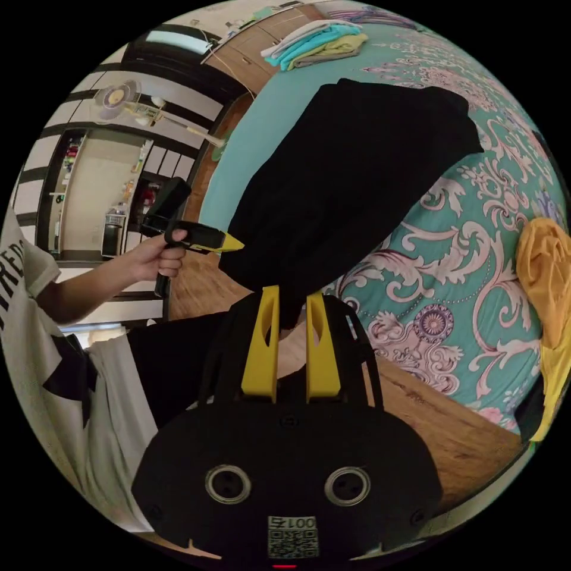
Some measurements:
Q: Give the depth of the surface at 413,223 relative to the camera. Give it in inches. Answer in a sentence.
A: Relative to the camera, the surface at 413,223 sits at a depth of 6.7 inches.
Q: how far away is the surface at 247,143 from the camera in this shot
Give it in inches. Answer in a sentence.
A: From the viewpoint of this photo, the surface at 247,143 is 15.3 inches away.
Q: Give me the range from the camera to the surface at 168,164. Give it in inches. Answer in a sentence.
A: The surface at 168,164 is at a depth of 68.4 inches.
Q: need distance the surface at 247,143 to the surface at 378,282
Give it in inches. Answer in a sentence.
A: Taking depth into account, the surface at 247,143 and the surface at 378,282 are 21.5 inches apart.
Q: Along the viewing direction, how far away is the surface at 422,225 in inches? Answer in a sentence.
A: The surface at 422,225 has a depth from the camera of 6.4 inches.
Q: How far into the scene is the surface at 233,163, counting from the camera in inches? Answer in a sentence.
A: The camera sees the surface at 233,163 at a depth of 16.8 inches.
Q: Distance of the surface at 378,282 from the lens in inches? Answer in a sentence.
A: The distance from the camera to the surface at 378,282 is 7.8 inches.
